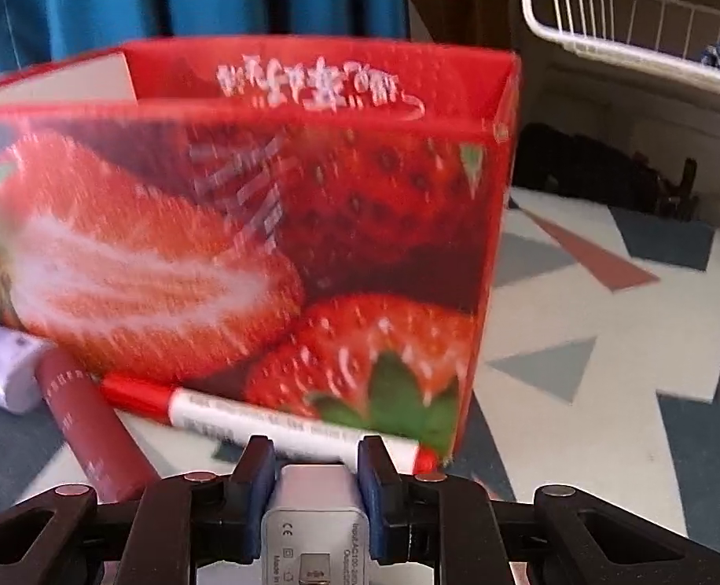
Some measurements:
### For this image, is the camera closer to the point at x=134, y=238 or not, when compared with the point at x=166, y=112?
No.

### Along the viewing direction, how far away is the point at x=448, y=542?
2.9 inches.

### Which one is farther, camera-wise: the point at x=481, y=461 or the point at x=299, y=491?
The point at x=481, y=461.

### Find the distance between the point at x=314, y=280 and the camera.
7.7 inches.

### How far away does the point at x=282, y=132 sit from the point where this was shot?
6.8 inches.

